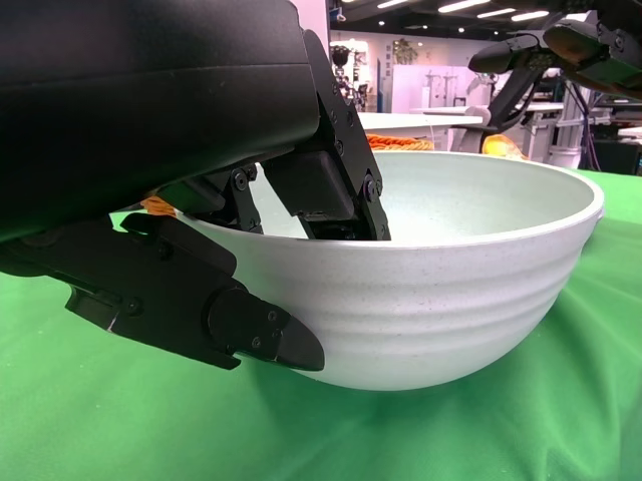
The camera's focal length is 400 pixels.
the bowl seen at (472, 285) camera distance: 117 mm
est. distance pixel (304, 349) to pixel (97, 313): 61 mm
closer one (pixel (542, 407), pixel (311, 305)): Pixel (311, 305)
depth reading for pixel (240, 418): 180 mm
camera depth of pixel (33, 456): 162 mm
